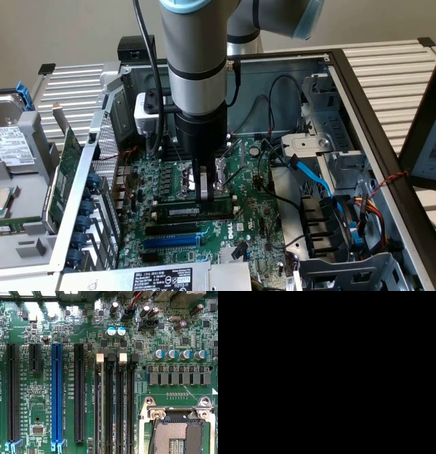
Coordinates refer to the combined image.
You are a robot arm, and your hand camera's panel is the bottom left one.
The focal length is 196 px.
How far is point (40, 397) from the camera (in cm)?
18.6
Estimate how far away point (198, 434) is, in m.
0.19
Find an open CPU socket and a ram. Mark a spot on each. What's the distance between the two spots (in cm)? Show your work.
Open CPU socket: at (178, 446), depth ≈ 19.0 cm
Ram: at (100, 417), depth ≈ 18.7 cm
Offset in the image plane ≈ 8.2 cm
Depth offset = 19.0 − 18.7 = 0.3 cm
Straight-line distance = √(offset in the image plane² + depth offset²) = √(8.2² + 0.3²) = 8.2 cm
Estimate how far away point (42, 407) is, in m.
0.19
